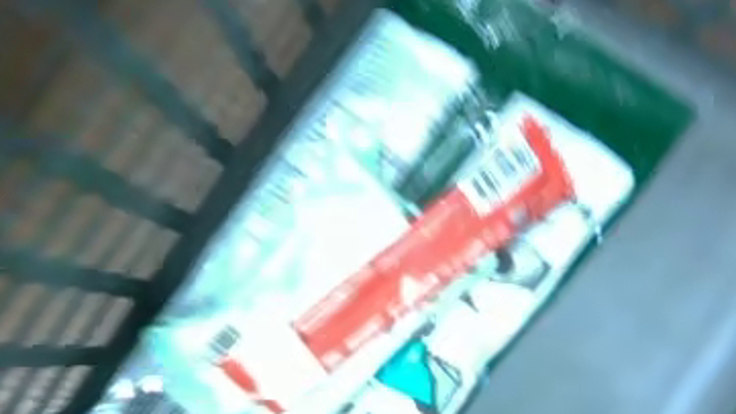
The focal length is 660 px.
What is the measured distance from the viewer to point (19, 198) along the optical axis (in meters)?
0.17

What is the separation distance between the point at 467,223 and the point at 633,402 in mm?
102

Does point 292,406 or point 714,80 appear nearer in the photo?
point 292,406

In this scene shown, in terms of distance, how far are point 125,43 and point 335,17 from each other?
127 millimetres

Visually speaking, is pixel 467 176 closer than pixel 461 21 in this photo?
Yes

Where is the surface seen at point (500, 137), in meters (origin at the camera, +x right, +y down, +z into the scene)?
(0.054, -0.028, 0.290)

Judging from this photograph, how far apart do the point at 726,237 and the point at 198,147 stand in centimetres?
21.8

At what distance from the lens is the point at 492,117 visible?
0.962 ft

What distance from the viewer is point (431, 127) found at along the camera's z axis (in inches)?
11.48

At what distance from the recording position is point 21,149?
0.16 meters

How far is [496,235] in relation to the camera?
275 millimetres

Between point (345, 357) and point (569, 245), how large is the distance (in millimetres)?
107

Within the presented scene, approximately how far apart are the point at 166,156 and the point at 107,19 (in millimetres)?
70

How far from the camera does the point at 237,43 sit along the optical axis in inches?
9.03

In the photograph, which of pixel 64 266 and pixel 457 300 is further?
pixel 457 300

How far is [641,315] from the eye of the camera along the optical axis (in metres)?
0.29

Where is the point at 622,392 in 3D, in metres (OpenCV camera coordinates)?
(0.103, 0.076, 0.285)

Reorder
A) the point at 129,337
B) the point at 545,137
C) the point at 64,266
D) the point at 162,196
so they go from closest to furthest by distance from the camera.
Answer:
the point at 64,266
the point at 162,196
the point at 129,337
the point at 545,137

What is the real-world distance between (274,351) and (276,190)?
73 mm

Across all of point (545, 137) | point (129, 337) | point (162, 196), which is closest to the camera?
point (162, 196)

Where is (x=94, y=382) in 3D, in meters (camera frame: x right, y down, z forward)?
(-0.119, 0.076, 0.270)

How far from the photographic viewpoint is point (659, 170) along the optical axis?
298mm

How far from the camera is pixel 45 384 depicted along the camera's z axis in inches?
9.42
